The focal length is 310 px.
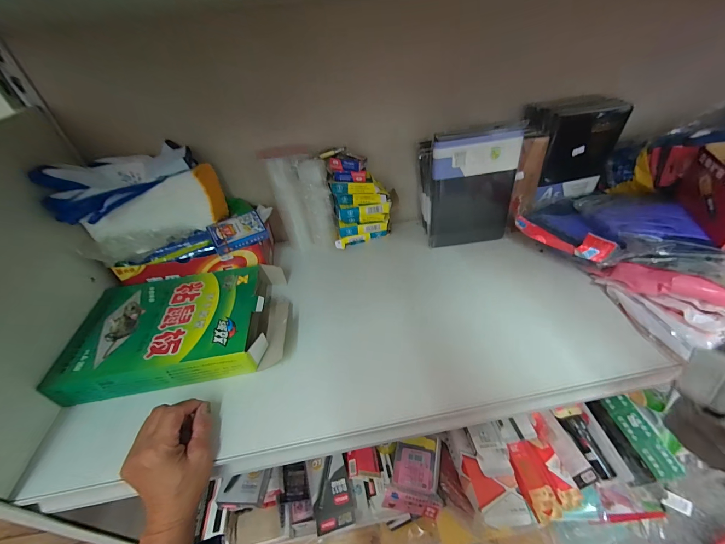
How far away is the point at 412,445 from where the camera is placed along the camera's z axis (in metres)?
0.728

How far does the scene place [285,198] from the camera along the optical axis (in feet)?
1.956

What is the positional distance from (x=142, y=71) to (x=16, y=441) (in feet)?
3.295

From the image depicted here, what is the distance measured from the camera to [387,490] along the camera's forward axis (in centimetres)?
68.3

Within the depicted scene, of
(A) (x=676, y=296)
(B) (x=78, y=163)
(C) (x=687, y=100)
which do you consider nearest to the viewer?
(A) (x=676, y=296)

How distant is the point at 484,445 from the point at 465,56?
0.788m

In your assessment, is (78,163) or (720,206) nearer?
(720,206)

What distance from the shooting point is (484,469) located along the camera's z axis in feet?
2.145

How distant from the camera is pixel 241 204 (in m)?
0.627

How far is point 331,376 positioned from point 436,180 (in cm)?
37.7

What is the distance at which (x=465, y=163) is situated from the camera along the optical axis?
1.713 ft

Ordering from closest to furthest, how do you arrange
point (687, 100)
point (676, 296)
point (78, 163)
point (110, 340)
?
point (676, 296)
point (110, 340)
point (78, 163)
point (687, 100)

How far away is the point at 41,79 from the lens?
450 mm

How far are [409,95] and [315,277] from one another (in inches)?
15.15

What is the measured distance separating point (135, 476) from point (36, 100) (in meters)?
0.538

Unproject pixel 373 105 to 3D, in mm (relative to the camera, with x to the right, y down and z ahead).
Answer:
(20, -305, 561)

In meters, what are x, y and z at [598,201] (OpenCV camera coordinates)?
(0.453, -0.136, 0.592)

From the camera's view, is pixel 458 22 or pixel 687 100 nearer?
pixel 458 22

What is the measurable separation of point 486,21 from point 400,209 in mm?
362

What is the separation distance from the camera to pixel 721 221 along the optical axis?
1.394ft

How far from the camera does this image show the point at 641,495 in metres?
0.868

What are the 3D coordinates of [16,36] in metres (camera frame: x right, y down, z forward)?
(-0.460, -0.313, 0.407)
